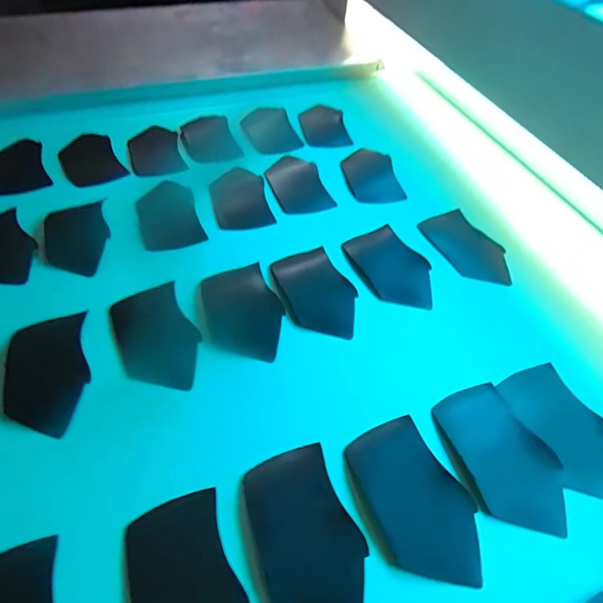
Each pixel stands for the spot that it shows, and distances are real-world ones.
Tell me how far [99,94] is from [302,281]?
0.508 m

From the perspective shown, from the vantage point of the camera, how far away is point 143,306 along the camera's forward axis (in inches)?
19.18

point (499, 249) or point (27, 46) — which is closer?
point (499, 249)

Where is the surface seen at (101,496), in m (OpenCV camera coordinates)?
(-0.158, 0.155, 0.360)

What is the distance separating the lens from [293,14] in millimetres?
964

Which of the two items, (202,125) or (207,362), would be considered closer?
(207,362)

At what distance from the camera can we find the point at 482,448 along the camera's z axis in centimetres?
39.8

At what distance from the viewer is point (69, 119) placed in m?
0.725

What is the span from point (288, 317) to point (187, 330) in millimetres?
104

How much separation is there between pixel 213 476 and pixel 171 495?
3.5 centimetres

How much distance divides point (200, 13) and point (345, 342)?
84.8 centimetres

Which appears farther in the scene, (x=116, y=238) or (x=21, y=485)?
(x=116, y=238)

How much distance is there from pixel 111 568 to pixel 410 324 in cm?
34.7

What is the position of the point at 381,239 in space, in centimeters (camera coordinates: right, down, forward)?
(10.0, -7.8, 56.8)

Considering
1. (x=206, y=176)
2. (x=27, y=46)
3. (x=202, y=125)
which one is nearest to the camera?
(x=206, y=176)

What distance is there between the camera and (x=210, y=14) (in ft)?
3.130

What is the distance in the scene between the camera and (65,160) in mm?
672

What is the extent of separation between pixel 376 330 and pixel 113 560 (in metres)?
0.306

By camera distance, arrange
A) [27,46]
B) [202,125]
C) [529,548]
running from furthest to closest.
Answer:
[27,46]
[202,125]
[529,548]

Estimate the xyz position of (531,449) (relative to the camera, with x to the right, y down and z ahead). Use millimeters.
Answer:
(201, 129, 397)

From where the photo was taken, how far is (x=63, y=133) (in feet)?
2.431

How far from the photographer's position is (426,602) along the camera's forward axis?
32.3cm

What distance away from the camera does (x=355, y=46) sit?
0.953 meters
